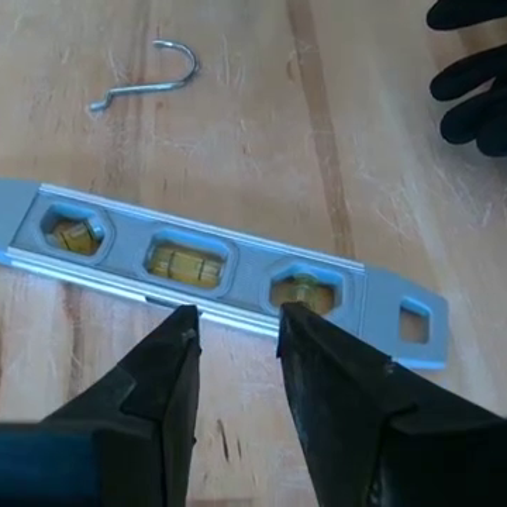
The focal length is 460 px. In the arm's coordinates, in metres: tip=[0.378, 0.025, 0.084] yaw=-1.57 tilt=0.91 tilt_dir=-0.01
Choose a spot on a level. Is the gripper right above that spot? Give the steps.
Level: pixel (195, 268)
Spot straight below the gripper: (219, 412)
Offset right in the picture ≈ -0.010 m
Offset up in the picture ≈ 0.060 m
Picture right, in the arm's axes = (cos(yaw), sin(yaw)) = (cos(-1.57), sin(-1.57)) = (0.001, -1.000)
Picture up, in the arm's axes = (-sin(yaw), cos(yaw)) = (1.000, 0.001)
Move = offset right × picture right + offset up × picture up = -0.010 × (0.001, -1.000) + 0.060 × (1.000, 0.001) = (0.060, 0.010) m
Target = tip + move = (0.378, 0.025) + (0.060, 0.010) = (0.438, 0.035) m
Length of the move = √(0.060² + 0.010²) = 0.061 m
Lined up (within 0.02 m)? 0.061 ≥ 0.02, so no
